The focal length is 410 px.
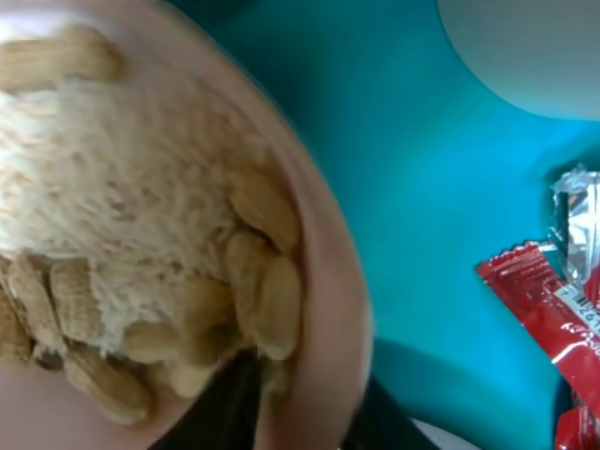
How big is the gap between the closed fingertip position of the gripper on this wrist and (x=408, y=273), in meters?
0.04

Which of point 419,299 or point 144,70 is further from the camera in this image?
point 419,299

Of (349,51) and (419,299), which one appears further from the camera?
(419,299)

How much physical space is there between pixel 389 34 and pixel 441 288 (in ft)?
0.22

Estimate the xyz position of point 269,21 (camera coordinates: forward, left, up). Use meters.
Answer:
(0.090, 0.007, 0.045)

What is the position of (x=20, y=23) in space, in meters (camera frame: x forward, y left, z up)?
(0.084, 0.059, 0.042)

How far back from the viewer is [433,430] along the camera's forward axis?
0.13m

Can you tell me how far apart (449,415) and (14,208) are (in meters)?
0.14

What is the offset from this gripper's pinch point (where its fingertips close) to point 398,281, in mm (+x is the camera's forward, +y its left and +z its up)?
(18, -29, 18)

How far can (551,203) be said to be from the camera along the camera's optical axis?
0.10 meters

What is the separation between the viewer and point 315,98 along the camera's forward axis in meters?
0.10

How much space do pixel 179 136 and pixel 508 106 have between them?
0.249 ft

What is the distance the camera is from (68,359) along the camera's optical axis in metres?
0.10

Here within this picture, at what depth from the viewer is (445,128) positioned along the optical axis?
0.319 feet

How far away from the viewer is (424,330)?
11.9 centimetres

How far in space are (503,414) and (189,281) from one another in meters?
0.11

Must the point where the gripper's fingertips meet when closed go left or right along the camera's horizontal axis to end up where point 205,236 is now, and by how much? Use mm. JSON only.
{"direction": "left", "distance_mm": 20}

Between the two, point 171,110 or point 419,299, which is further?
point 419,299

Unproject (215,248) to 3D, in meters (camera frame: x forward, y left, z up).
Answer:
(0.093, 0.019, -0.005)

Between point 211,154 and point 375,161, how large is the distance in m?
0.04

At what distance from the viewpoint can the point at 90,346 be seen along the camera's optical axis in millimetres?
103

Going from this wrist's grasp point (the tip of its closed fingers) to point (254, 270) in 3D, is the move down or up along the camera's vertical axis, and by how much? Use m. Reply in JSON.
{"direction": "up", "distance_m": 0.024}

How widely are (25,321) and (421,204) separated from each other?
10.6 cm

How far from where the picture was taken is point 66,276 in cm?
9.9

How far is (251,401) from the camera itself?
8.1cm
